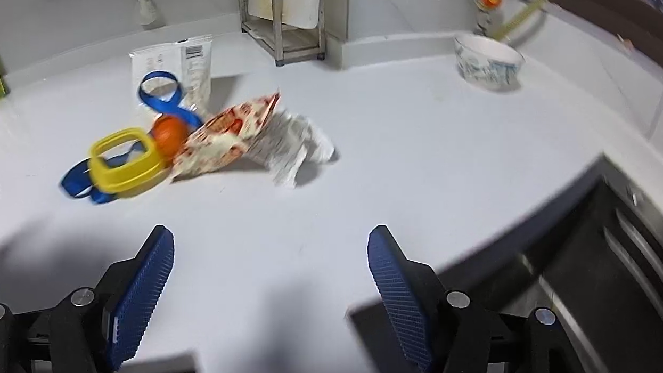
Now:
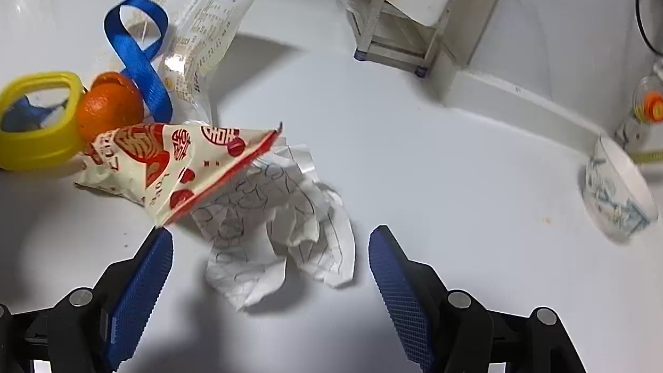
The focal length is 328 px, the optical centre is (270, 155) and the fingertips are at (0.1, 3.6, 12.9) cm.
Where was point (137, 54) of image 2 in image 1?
[166, 104]
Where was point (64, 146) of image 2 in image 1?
[155, 164]
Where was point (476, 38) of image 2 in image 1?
[345, 19]
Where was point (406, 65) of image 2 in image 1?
[310, 56]
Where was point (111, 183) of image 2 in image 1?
[198, 164]
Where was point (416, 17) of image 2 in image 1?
[304, 25]
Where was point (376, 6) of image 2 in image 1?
[277, 28]
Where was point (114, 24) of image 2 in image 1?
[143, 92]
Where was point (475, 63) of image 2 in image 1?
[351, 35]
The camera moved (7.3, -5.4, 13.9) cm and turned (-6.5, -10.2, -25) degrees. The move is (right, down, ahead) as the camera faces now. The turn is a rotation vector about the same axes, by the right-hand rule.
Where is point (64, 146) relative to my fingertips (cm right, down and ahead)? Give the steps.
Same point in image 1: (155, 164)
Lens distortion: too large to triangulate
Depth ≈ 15.3 cm
Right of the camera ≈ -11.2 cm
Down from the camera ≈ -0.5 cm
Offset = (right, down, depth) − fingertips = (-11.2, -0.5, 15.3) − (0.1, 3.6, 12.9) = (-11.3, -4.1, 2.4) cm
Is that point where the fingertips would close? no
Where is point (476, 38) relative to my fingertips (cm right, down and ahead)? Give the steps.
Same point in image 1: (345, 19)
Lens distortion: too large to triangulate
Depth ≈ 24.4 cm
Right of the camera ≈ 18.9 cm
Down from the camera ≈ -10.7 cm
Offset = (right, down, depth) − fingertips = (18.9, -10.7, 24.4) − (0.1, 3.6, 12.9) = (18.8, -14.3, 11.5) cm
Is that point where the fingertips would close? no
